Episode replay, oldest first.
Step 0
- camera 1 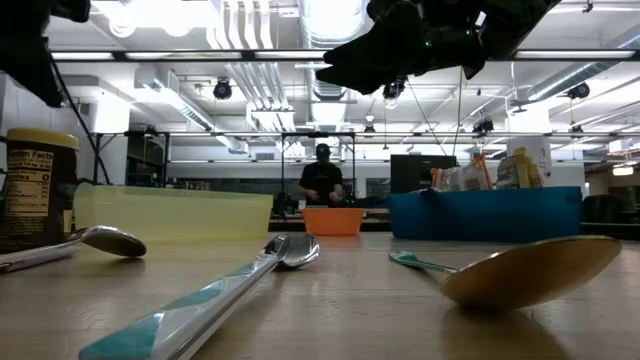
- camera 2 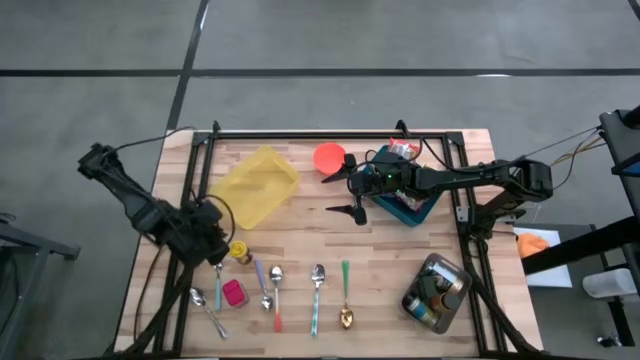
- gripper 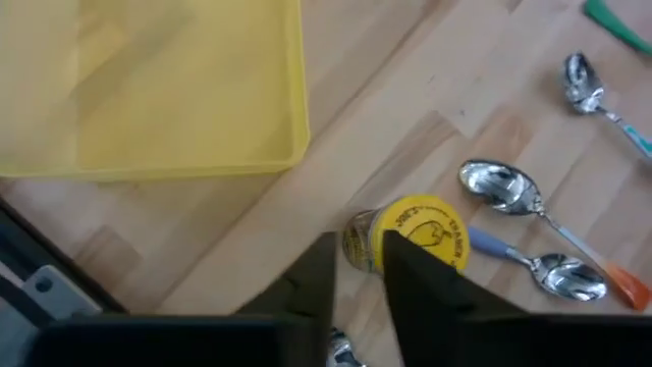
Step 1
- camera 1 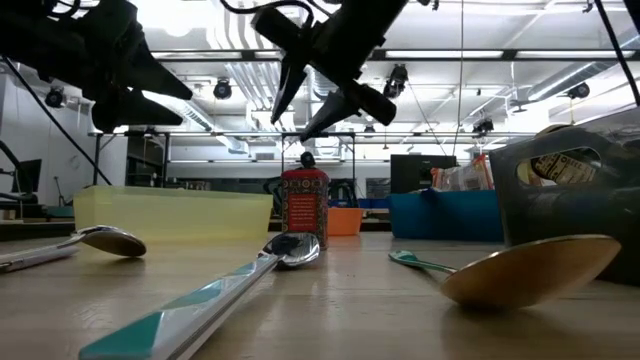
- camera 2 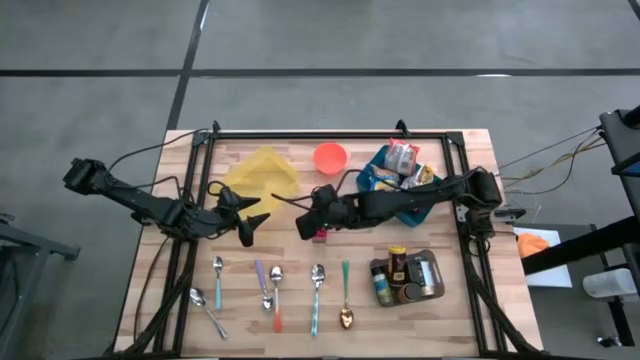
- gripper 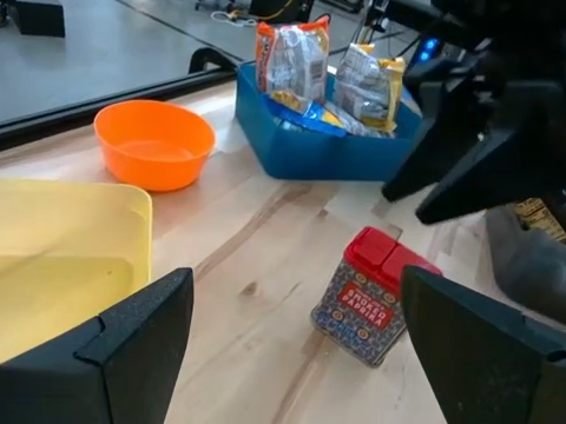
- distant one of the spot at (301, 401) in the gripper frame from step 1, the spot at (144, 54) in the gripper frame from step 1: spot at (144, 54) in the gripper frame from step 1
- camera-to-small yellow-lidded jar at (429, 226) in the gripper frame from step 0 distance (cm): 15.9
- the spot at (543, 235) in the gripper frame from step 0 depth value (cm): 28.2
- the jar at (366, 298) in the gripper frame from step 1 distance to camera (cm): 26.9
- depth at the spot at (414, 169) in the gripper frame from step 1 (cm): 24.0
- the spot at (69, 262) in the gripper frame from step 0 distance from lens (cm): 23.6
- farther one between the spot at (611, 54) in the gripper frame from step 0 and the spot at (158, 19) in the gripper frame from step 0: spot at (611, 54) in the gripper frame from step 0
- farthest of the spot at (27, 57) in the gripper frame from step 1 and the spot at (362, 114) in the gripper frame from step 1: spot at (27, 57) in the gripper frame from step 1
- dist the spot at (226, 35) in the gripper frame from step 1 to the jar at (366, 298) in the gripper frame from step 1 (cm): 390.3
